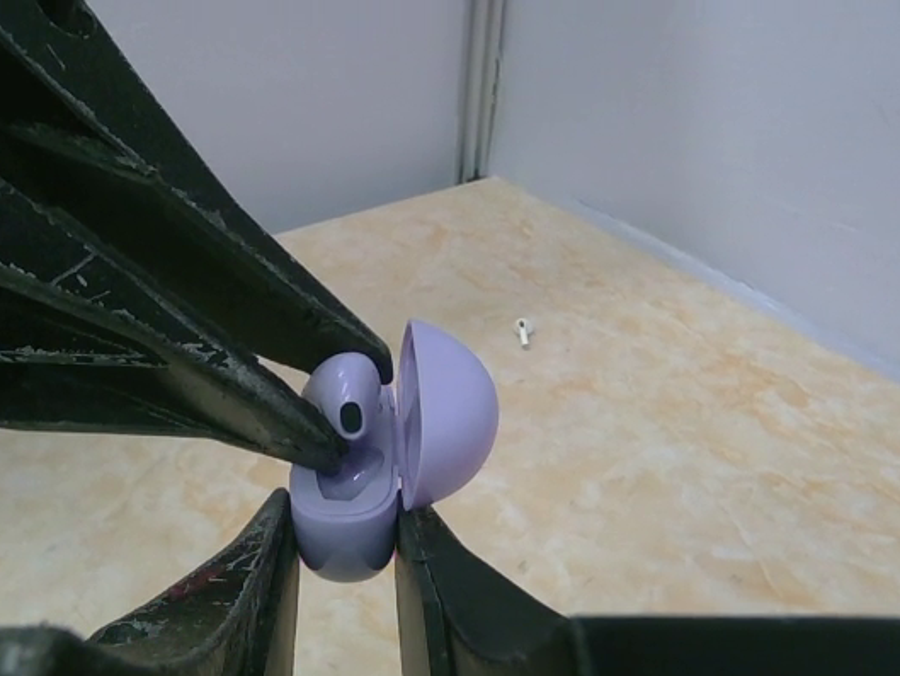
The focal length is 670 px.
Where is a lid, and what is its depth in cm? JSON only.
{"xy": [443, 407], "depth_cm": 11.7}
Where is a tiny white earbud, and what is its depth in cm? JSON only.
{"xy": [521, 331], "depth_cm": 56.4}
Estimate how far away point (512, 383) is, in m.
0.522
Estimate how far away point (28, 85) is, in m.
0.097
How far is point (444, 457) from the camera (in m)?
0.114
